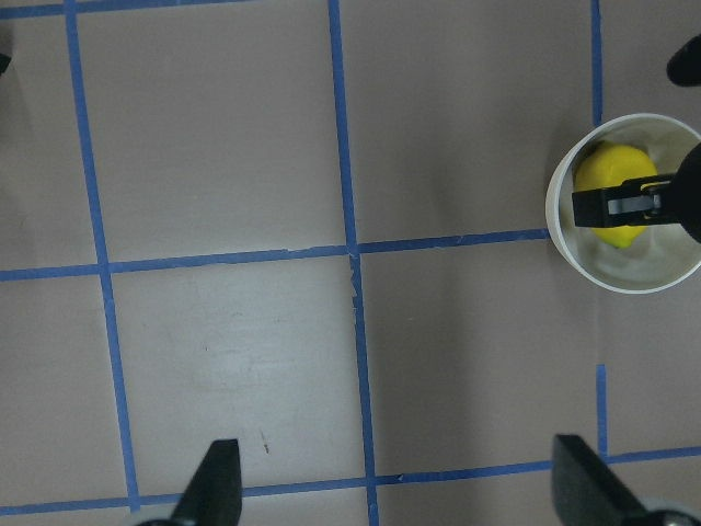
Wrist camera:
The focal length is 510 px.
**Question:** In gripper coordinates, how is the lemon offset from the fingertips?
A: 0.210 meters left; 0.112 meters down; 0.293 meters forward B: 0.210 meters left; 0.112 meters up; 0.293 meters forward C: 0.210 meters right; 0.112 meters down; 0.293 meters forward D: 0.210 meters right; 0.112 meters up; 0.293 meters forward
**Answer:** D

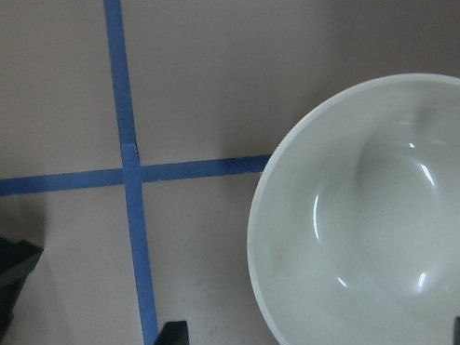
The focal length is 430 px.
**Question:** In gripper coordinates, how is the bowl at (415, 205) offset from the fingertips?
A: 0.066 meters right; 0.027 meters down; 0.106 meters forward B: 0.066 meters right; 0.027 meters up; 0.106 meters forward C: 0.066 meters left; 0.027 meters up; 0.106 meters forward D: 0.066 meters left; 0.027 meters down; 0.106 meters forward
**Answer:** B

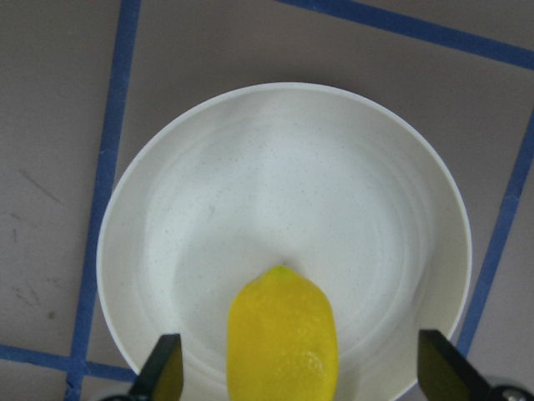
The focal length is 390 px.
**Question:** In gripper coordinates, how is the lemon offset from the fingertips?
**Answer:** 0.005 meters left; 0.010 meters down; 0.018 meters forward

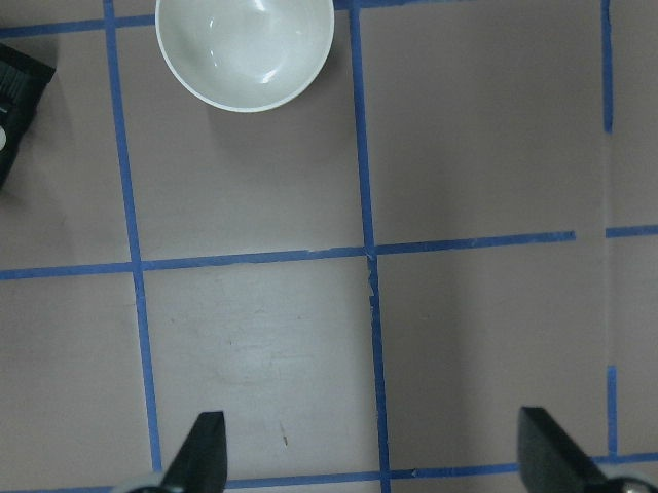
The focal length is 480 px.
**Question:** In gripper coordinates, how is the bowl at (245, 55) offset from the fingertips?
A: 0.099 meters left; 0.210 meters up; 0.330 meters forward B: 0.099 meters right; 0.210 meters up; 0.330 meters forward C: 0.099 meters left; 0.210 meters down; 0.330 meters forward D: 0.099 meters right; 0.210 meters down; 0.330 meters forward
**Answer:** A

